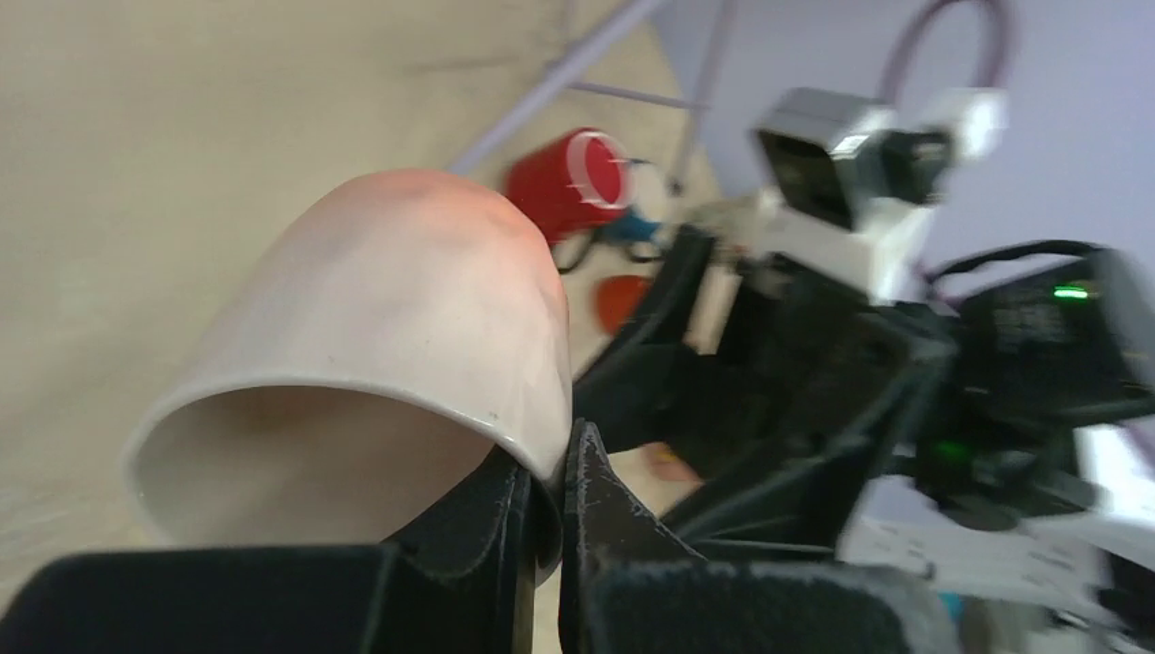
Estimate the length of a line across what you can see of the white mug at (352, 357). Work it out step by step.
True size ≈ 7.3 cm
Edge pixels: (190, 363), (567, 350)
Size in the image = √((567 - 190)² + (363 - 350)²) = 377 px
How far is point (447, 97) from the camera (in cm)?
50.5
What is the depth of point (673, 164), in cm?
73.2
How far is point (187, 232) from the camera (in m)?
0.353
